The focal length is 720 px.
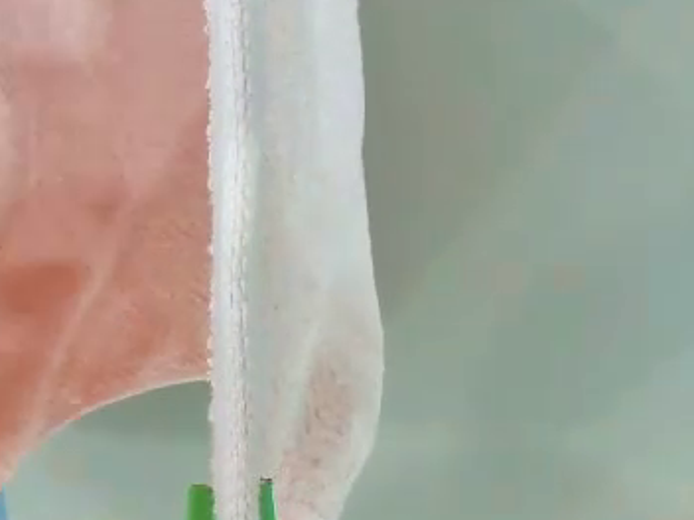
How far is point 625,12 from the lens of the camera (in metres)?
0.46

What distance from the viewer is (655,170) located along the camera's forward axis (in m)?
0.47

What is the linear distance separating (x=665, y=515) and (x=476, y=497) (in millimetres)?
154

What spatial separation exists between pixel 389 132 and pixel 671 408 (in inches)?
11.20

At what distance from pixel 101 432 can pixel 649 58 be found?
1.651 ft

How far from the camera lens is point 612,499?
0.50m

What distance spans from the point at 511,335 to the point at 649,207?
0.13 metres

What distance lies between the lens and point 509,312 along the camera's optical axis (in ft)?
1.61

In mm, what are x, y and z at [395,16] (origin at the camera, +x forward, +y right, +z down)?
(477, 37, -168)

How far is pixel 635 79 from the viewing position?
46.3cm

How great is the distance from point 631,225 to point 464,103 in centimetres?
14.2

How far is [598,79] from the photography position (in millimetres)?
466

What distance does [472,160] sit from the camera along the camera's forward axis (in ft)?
1.58

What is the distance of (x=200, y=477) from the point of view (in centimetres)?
53.1

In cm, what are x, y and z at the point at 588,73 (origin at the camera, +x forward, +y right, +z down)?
(46.6, 16.8, -12.9)

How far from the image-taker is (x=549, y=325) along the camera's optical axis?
490 millimetres

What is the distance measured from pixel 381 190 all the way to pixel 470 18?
135 millimetres

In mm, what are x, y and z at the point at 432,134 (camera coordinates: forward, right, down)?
(484, 60, -86)
